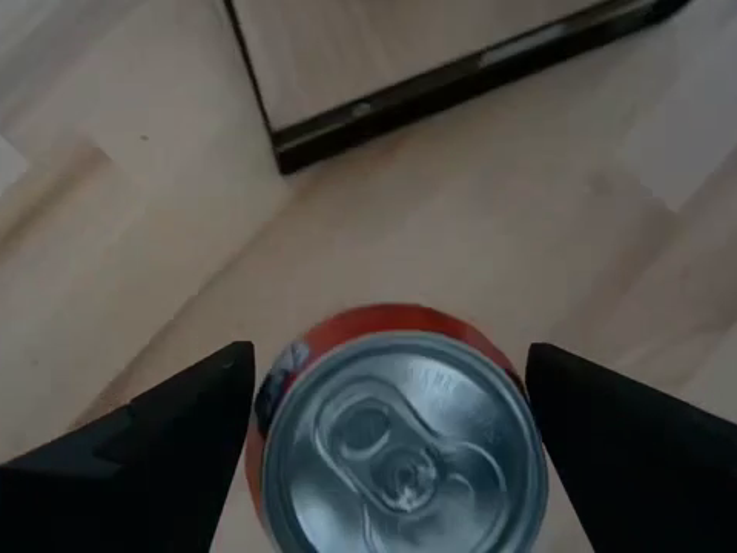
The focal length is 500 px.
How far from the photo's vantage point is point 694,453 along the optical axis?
64 millimetres

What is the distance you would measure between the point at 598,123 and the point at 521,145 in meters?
0.038

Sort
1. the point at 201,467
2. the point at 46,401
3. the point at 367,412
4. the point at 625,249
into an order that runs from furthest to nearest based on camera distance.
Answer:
1. the point at 625,249
2. the point at 46,401
3. the point at 367,412
4. the point at 201,467

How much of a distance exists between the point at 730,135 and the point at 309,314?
0.213 metres

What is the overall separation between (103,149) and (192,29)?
68mm

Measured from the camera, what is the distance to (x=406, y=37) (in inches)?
7.34

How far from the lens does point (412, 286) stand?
219mm

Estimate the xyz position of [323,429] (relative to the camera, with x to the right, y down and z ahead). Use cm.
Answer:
(-0.9, 3.0, 9.6)

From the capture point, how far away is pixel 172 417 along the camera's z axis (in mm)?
68

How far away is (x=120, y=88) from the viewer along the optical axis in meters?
0.217

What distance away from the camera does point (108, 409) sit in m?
0.203

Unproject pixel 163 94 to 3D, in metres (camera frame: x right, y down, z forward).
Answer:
(-0.092, -0.081, 0.219)

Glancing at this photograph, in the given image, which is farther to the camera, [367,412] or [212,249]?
[212,249]

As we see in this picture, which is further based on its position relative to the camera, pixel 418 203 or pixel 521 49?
pixel 418 203

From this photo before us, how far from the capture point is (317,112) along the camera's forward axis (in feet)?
0.589

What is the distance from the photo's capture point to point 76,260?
0.208 m

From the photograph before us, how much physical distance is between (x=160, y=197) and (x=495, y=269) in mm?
151

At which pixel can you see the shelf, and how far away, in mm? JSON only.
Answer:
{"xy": [390, 45], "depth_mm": 185}
